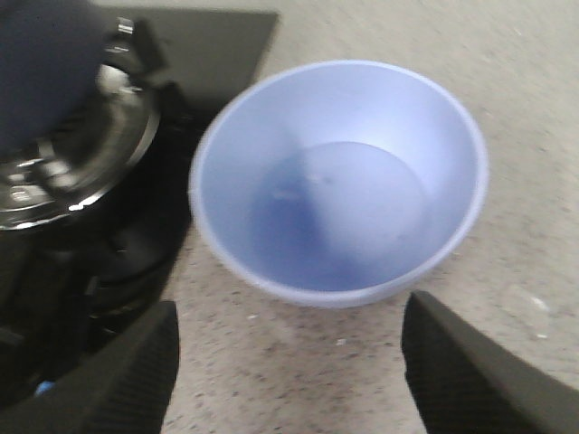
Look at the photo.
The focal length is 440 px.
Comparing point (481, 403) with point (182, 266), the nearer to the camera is point (481, 403).
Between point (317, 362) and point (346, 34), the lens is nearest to point (317, 362).
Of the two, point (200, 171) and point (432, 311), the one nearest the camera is point (432, 311).
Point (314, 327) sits 25.8 cm from the camera.
